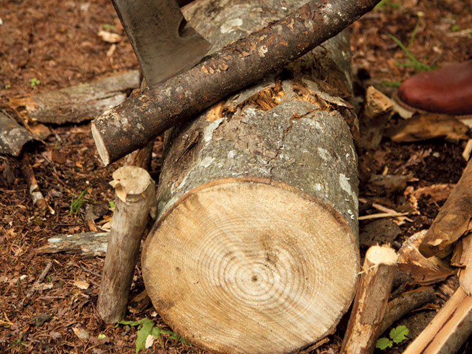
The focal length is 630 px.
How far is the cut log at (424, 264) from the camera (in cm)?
260.5
